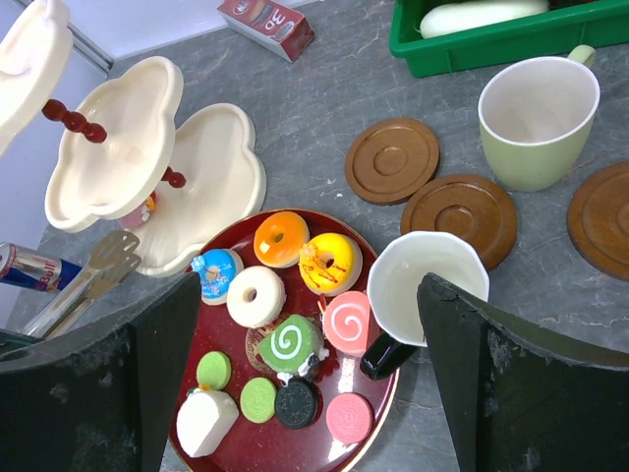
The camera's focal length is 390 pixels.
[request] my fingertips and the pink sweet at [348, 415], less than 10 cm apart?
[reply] Nope.
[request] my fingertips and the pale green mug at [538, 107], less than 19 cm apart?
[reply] Nope.
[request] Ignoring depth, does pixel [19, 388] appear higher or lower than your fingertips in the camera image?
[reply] Lower.
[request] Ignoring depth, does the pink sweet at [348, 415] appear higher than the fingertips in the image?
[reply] Nope.
